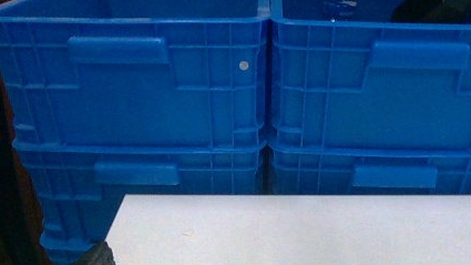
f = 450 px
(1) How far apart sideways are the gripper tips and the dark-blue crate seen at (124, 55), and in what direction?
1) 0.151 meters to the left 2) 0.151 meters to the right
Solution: 1)
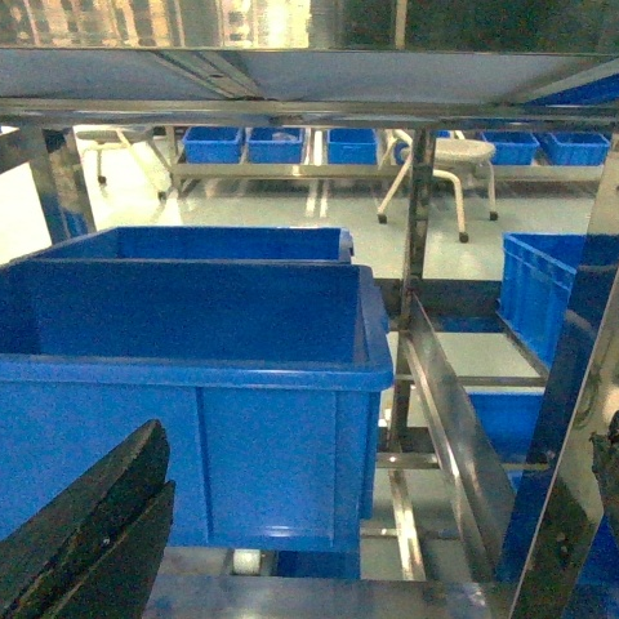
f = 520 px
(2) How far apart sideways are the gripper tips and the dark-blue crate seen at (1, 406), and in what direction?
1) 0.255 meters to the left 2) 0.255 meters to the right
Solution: 1)
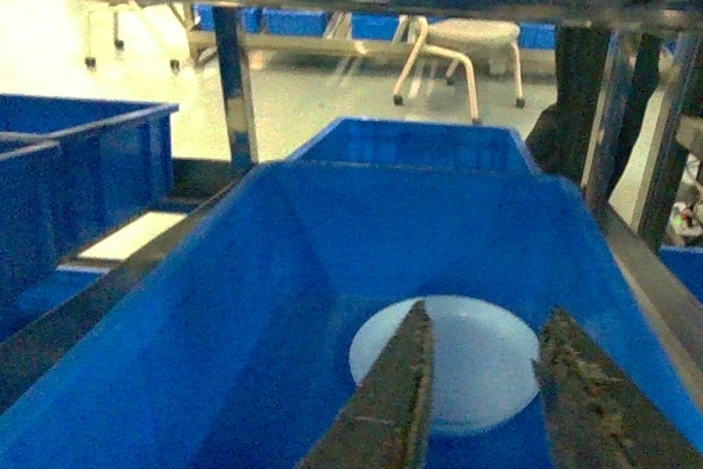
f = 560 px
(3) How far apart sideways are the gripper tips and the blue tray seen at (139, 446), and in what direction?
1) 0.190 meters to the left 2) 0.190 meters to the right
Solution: 1)
